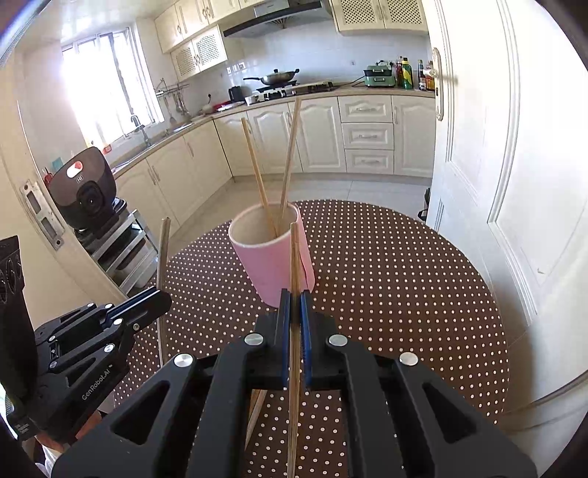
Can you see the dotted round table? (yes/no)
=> yes
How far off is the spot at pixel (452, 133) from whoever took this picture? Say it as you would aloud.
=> forty-nine centimetres
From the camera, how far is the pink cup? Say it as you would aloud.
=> twenty-two centimetres
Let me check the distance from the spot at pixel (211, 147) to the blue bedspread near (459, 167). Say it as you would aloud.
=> not in view
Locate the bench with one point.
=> no bench in view
